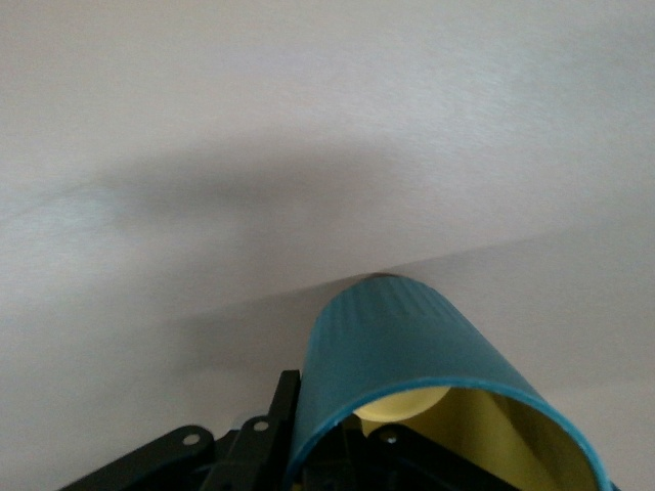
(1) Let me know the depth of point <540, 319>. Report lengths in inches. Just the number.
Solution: 7.4
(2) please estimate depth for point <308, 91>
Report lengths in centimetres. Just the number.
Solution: 17.1
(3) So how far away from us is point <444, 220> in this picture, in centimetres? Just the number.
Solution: 18.0
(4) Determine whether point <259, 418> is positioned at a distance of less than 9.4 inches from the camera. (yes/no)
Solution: yes
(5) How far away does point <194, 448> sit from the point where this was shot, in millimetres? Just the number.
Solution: 105
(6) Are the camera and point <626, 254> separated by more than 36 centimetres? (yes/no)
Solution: no
